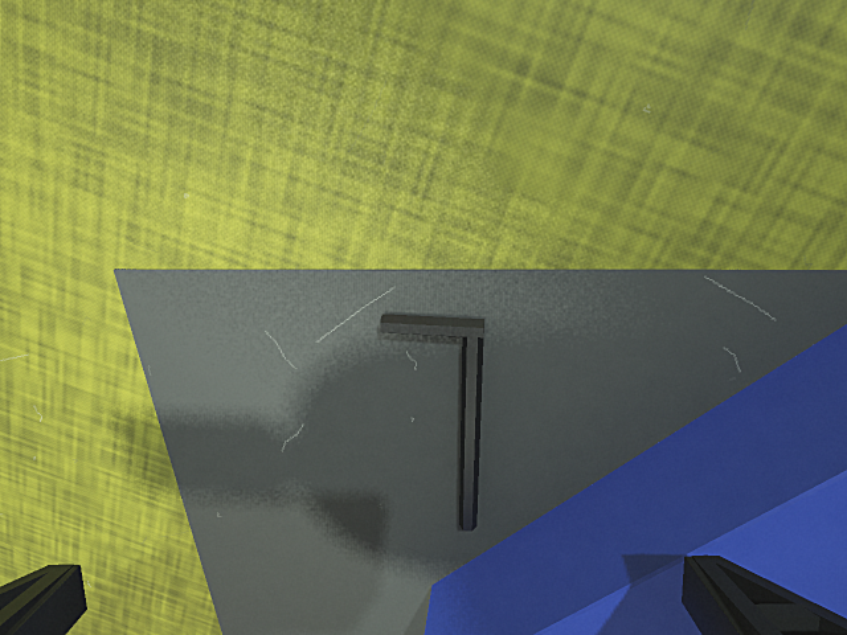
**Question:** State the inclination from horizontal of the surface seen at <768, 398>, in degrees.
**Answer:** 90

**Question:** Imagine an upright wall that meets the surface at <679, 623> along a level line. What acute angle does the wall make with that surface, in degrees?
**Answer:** 90

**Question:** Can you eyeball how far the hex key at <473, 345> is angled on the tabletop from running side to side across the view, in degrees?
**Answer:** 89

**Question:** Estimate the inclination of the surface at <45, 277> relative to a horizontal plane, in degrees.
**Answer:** 0

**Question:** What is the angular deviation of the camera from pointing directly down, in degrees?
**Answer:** 27

